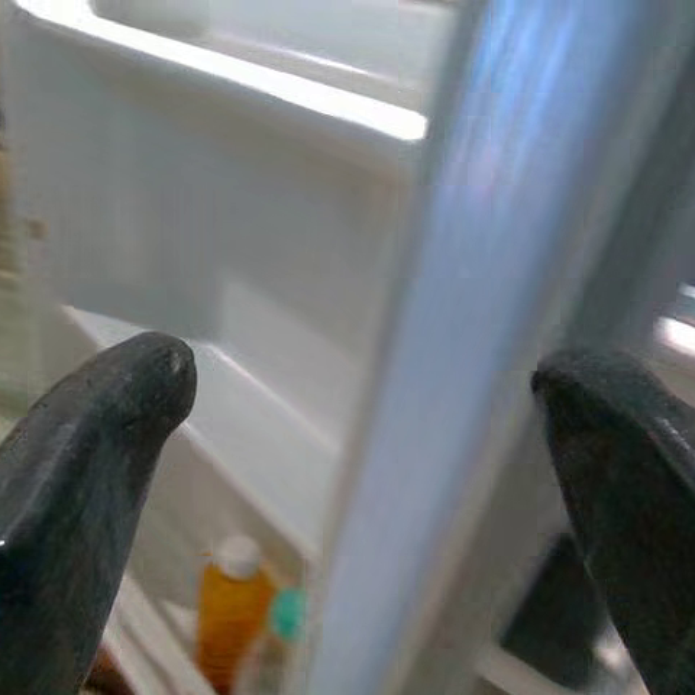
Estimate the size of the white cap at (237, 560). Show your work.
True size: about 3.5 cm
Edges: (237, 535), (237, 579)
Size in the image = 579 - 535 = 44 px
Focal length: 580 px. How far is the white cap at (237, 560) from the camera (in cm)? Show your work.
Depth = focal length * true size / size in the image = 580 * 3.5 / 44 = 46.1 cm
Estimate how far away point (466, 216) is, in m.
0.186
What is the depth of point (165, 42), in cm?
30.7
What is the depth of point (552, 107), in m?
0.167
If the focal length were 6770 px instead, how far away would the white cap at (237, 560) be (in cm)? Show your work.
Depth = focal length * true size / size in the image = 6770 * 3.5 / 44 = 538.5 cm
